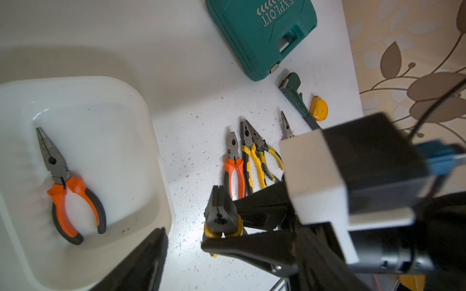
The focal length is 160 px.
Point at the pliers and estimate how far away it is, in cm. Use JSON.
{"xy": [233, 163], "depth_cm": 35.1}
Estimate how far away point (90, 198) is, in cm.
24.5
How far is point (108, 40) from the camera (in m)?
0.264
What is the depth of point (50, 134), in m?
0.232
